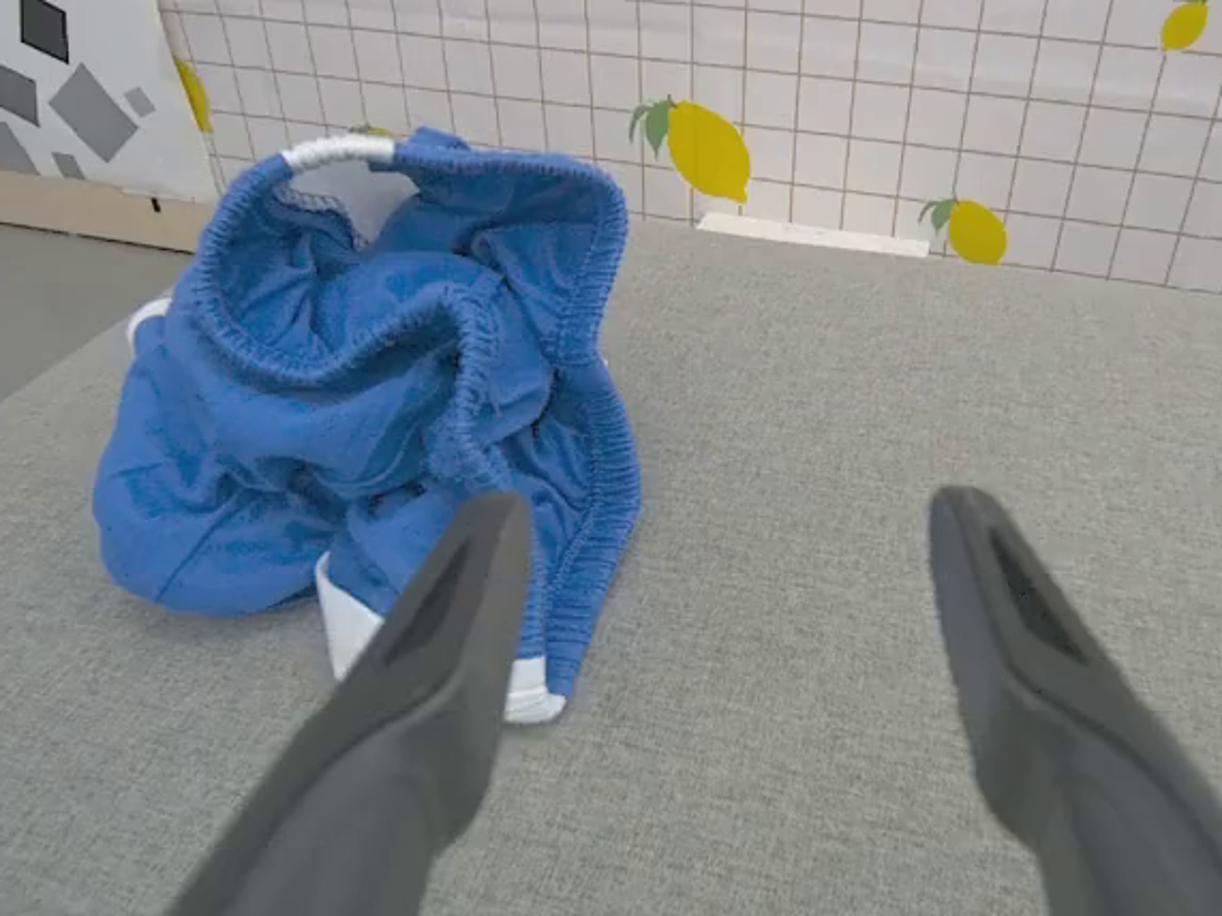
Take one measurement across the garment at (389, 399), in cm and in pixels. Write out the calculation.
True size ≈ 13.0 cm
Edge pixels: (325, 646), (458, 138)
Size in pixels = √((458 - 325)² + (646 - 138)²) = 525 px
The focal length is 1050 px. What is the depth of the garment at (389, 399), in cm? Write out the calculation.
Depth = focal length · true size / size in pixels = 1050 · 13.0 / 525 = 26.0 cm
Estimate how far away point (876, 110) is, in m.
0.904
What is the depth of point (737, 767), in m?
0.239
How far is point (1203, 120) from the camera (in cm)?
83.4
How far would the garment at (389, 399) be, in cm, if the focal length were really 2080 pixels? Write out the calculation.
Depth = focal length · true size / size in pixels = 2080 · 13.0 / 525 = 51.5 cm
